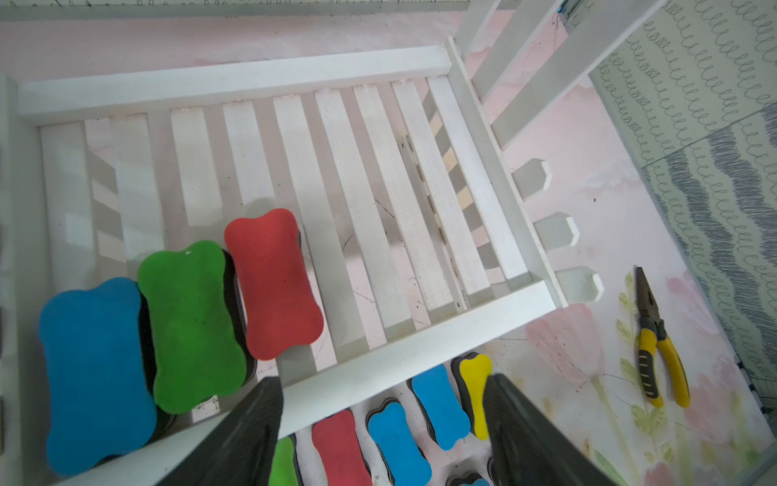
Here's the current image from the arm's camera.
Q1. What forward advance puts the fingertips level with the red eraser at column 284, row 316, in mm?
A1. Approximately 44 millimetres.

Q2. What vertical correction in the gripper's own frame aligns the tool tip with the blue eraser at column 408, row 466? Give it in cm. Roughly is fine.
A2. Down by 20 centimetres.

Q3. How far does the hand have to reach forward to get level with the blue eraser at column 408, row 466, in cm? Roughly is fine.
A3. Approximately 7 centimetres.

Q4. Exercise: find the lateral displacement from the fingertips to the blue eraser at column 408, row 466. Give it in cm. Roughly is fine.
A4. Right by 2 centimetres.

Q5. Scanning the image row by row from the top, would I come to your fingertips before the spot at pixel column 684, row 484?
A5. Yes.

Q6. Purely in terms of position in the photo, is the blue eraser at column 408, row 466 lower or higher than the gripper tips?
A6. Lower.

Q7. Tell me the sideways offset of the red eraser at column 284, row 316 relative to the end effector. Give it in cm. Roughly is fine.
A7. Left by 5 centimetres.

